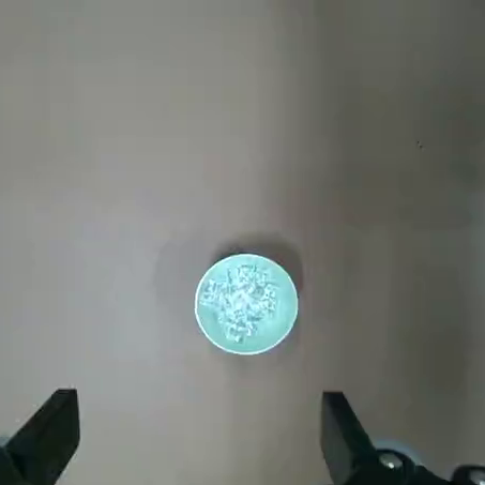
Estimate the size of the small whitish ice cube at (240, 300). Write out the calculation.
Real size: about 9.0 cm
Edge pixels: (217, 318), (269, 279)
Size in the image = sqrt((269 - 217)^2 + (318 - 279)^2) = 65 px
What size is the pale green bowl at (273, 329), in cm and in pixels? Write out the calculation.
Real size: about 13.7 cm
Edge pixels: (195, 304), (298, 304)
Size in the image = 298 - 195 = 103 px
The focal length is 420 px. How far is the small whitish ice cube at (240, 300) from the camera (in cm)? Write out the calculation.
Distance from the camera = focal length * real size / size in the image = 420 * 9.0 / 65 = 58.2 cm
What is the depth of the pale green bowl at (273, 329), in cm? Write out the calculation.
Distance from the camera = focal length * real size / size in the image = 420 * 13.7 / 103 = 55.9 cm
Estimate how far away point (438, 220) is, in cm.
57.5
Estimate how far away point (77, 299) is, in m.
0.594
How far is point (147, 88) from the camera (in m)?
0.551
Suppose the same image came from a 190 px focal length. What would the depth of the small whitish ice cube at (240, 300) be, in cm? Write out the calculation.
Distance from the camera = focal length * real size / size in the image = 190 * 9.0 / 65 = 26.3 cm
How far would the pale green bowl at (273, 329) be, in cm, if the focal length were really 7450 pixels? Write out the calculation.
Distance from the camera = focal length * real size / size in the image = 7450 * 13.7 / 103 = 990.9 cm
